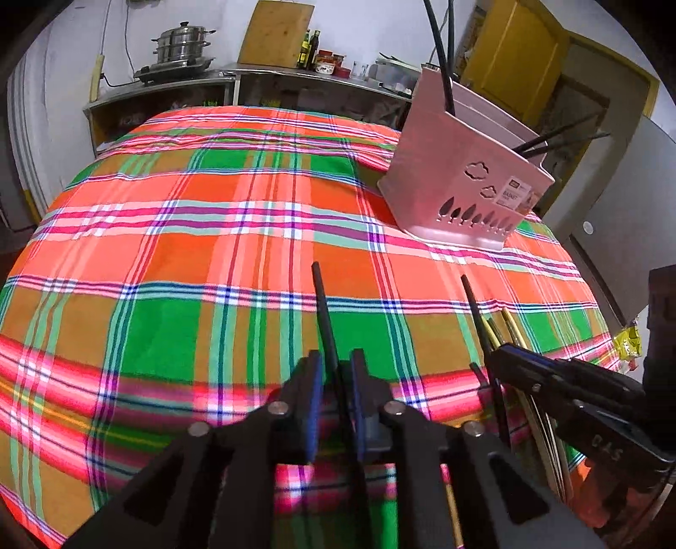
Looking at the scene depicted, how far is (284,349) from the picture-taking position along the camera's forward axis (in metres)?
0.128

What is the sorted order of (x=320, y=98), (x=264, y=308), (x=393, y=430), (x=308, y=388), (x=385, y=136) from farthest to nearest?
(x=320, y=98)
(x=385, y=136)
(x=264, y=308)
(x=308, y=388)
(x=393, y=430)

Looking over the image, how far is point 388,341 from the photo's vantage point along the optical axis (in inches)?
5.78

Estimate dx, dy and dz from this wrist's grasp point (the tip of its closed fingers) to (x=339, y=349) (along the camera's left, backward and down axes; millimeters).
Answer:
(-3, -5, -3)

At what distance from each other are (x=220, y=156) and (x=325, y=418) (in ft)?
0.822

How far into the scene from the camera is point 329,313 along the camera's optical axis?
0.148 meters

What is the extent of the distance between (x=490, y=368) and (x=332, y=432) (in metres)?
0.111

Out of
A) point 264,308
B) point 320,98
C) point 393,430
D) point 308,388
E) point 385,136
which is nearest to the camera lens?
point 393,430

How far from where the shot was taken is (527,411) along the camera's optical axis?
13.0 cm

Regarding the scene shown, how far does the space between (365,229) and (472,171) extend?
0.100 meters

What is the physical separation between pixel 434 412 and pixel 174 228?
20.2cm

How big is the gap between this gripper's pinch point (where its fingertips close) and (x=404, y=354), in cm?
4.4

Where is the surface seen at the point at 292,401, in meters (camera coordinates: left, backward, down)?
(0.015, -0.085, 0.040)

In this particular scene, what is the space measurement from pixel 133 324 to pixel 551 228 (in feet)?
11.034

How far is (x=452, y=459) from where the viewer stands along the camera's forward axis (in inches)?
2.46

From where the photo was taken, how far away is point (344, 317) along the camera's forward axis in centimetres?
14.9

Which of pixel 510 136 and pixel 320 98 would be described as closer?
pixel 510 136

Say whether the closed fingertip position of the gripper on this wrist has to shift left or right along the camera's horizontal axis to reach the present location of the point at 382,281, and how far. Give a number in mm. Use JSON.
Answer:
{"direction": "right", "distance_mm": 33}

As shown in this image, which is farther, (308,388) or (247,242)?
(247,242)

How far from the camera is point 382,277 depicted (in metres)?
0.175

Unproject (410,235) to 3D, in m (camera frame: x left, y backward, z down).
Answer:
(-0.066, -0.216, -0.047)

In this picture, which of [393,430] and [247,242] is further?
[247,242]

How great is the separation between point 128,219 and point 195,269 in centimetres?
8.6

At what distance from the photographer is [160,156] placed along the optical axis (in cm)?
20.6

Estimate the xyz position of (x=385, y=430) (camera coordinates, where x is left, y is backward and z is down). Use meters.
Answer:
(-0.016, -0.073, 0.044)

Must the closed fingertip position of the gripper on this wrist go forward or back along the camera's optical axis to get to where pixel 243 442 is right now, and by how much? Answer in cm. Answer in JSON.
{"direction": "back", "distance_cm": 6.8}

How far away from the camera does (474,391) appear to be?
137 millimetres
